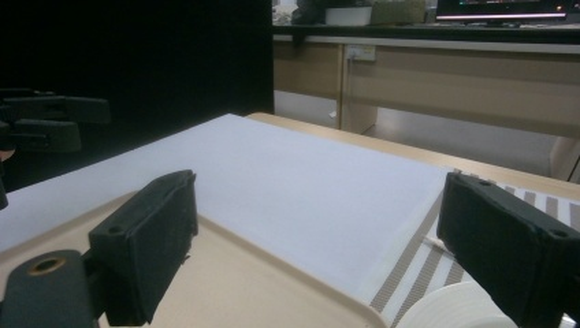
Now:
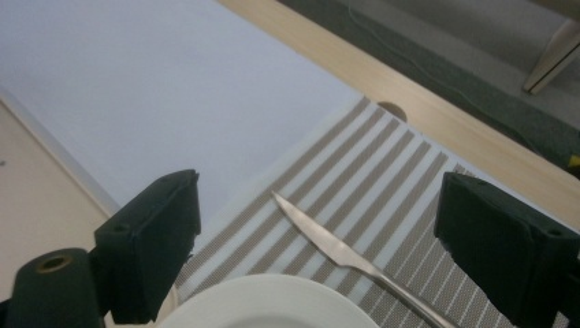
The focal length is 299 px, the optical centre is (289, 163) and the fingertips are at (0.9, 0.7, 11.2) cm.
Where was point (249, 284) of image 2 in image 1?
[461, 291]
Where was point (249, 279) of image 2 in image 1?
[454, 287]
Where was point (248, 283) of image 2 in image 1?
[457, 290]
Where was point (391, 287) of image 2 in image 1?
out of view
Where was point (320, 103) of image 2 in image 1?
[420, 177]
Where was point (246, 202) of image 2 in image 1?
[402, 245]
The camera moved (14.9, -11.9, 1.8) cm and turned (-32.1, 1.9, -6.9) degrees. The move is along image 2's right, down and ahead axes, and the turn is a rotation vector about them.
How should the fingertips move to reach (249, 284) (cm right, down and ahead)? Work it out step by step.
Match in image 1: (461, 291)
Lens distortion: small
Corrected for the turn = (461, 291) rotated by (32.1, -1.9, 6.9) degrees = (429, 133)
Shift in x = 429 - 249 = 180 px
Pixels from centre = 429 - 289 = 140 px
Depth = (focal length · move right - pixels from centre · move ahead) / shift = (299 · 14.9 - 140 · 1.8) / 180 = (4455.1 - 252) / 180 = 4203.1 / 180 = 23.4 cm
Right of the camera = (x - centre x) · depth / focal length = (249 - 289) · 23.4 / 299 = -3.1 cm
Down from the camera = (y - centre y) · depth / focal length = (284 - 163) · 23.4 / 299 = 9.5 cm
From the fingertips = (right, down, depth) - fingertips = (-3.1, 9.5, 23.4) - (0.9, 0.7, 11.2) = (-4.0, 8.8, 12.2) cm
Between the fingers? no
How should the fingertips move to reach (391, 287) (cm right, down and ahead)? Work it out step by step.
Match in image 1: out of view, so can't triangulate
Depth by eye ≈ 26.4 cm
Right of the camera ≈ 9.1 cm
Down from the camera ≈ 11.1 cm
From the fingertips = (right, down, depth) - fingertips = (9.1, 11.1, 26.4) - (0.9, 0.7, 11.2) = (8.2, 10.4, 15.2) cm
Between the fingers? no
